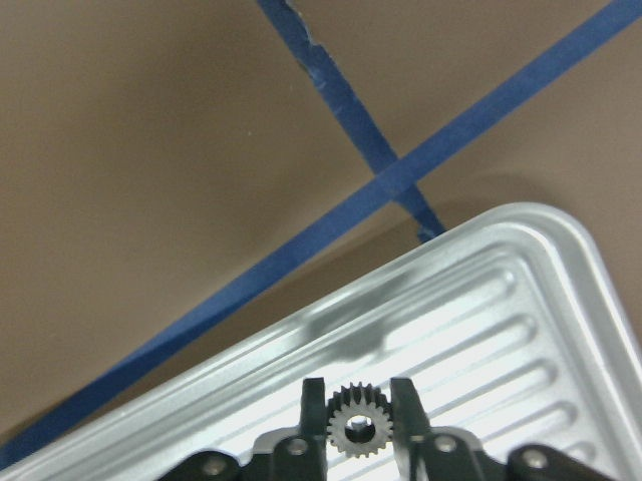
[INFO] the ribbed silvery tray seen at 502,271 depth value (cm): 16.9
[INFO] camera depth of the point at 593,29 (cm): 15.6
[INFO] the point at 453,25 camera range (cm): 15.5
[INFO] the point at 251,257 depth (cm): 16.9
